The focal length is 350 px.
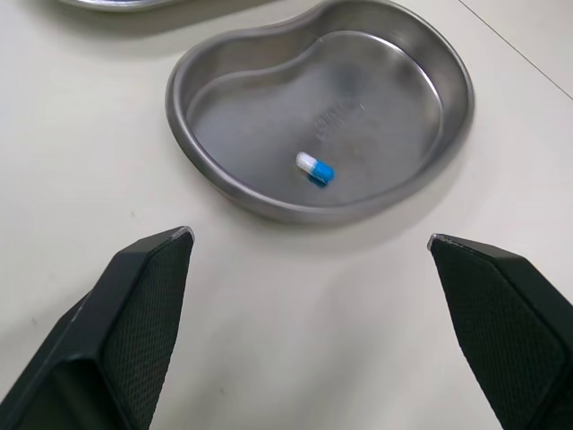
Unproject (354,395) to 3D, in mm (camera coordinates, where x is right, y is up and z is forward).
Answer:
(25, -66, 129)

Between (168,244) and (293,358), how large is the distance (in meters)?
0.07

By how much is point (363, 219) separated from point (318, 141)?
0.05 meters

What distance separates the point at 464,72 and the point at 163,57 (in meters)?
0.17

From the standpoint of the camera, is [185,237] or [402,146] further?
[402,146]

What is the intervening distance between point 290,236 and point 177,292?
0.07 m

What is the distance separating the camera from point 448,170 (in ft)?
0.64

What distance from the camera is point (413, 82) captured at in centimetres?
21.6

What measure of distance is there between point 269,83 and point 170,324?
14.9 cm

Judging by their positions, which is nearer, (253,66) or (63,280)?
(63,280)

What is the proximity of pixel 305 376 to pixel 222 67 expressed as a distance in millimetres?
151

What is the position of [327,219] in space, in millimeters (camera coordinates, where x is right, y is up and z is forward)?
(16, -1, 141)

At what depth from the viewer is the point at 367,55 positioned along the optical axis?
8.51 inches

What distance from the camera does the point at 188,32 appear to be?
0.19m

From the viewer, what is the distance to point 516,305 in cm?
6.6

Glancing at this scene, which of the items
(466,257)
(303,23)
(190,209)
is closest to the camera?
(466,257)

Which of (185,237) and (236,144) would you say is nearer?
(185,237)

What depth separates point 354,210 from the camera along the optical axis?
0.471ft

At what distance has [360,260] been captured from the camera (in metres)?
0.16

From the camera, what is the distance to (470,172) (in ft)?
0.65

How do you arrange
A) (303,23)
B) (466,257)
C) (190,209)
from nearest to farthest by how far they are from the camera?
(466,257) < (190,209) < (303,23)

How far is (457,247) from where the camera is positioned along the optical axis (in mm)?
89

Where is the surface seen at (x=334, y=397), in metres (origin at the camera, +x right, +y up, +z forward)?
(0.018, -0.066, 0.128)
